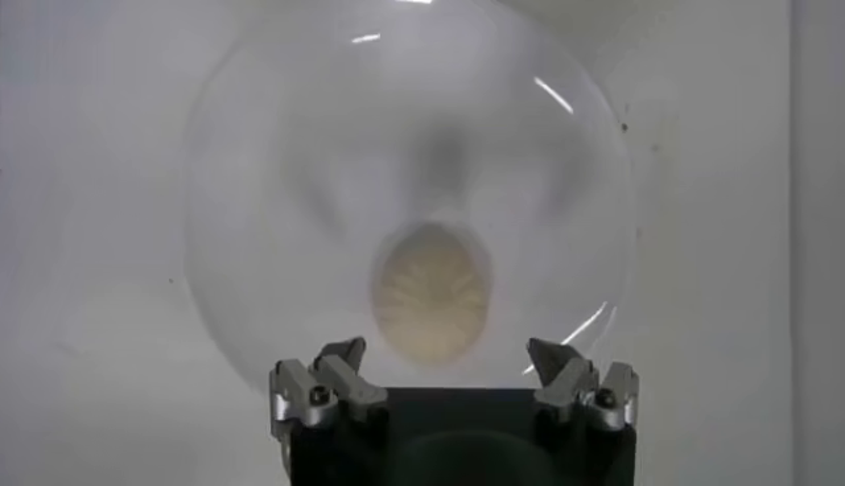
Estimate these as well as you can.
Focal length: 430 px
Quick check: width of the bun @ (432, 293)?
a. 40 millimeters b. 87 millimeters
b
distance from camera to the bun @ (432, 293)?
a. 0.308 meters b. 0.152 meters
a
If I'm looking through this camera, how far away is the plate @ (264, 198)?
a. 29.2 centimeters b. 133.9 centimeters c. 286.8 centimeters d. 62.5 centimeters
a
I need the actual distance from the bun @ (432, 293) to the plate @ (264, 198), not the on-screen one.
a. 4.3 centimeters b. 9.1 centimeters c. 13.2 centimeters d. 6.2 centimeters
c
